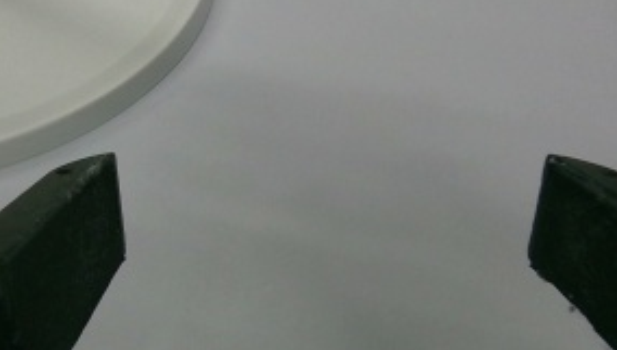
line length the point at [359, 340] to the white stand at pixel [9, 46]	16 centimeters
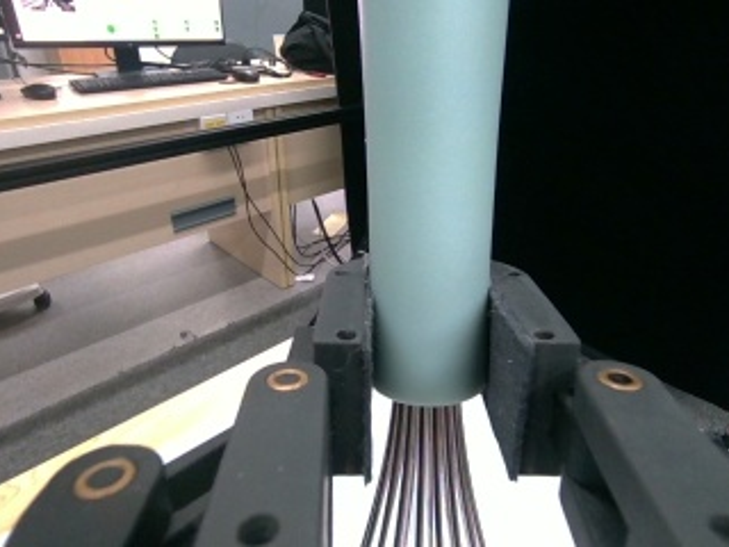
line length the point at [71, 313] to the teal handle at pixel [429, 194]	197 centimeters
